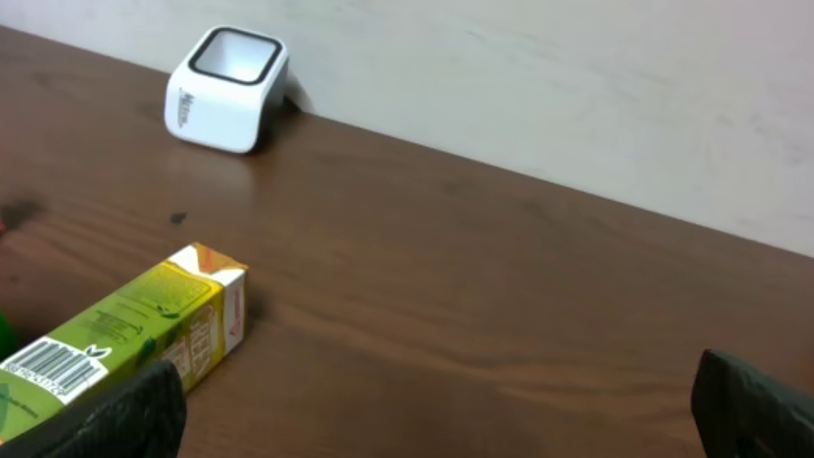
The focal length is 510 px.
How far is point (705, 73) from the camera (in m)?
0.553
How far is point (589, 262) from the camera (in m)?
0.486
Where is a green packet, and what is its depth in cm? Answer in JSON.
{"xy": [170, 318], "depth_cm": 23.1}
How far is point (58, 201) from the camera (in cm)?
36.4
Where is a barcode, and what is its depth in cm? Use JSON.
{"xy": [52, 365], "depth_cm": 19.6}
